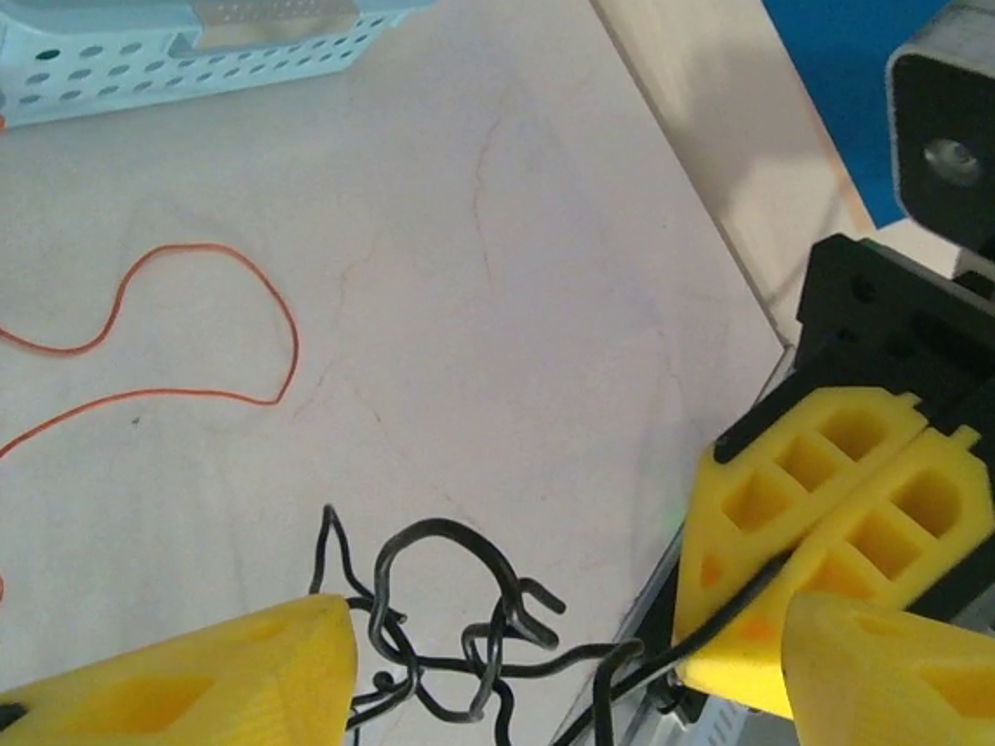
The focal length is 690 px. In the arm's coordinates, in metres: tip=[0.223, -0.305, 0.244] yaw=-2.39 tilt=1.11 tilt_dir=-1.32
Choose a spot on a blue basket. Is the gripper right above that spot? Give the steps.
Blue basket: pixel (101, 33)
Going straight down, the gripper lands at: (127, 677)
Gap right in the picture ≈ -0.074 m
Gap up in the picture ≈ 0.189 m
Picture right, in the arm's axes = (cos(yaw), sin(yaw)) = (cos(-2.39), sin(-2.39)) = (-0.731, -0.683)
Picture up, in the arm's axes = (-sin(yaw), cos(yaw)) = (0.683, -0.731)
Move = gap right * picture right + gap up * picture up = -0.074 * (-0.731, -0.683) + 0.189 * (0.683, -0.731) = (0.183, -0.088) m
Target = tip + move = (0.223, -0.305) + (0.183, -0.088) = (0.406, -0.393) m
Distance to move = sqrt(0.183^2 + (-0.088)^2) = 0.203 m
Lined up (within 0.02 m)? 0.203 >= 0.02, so no
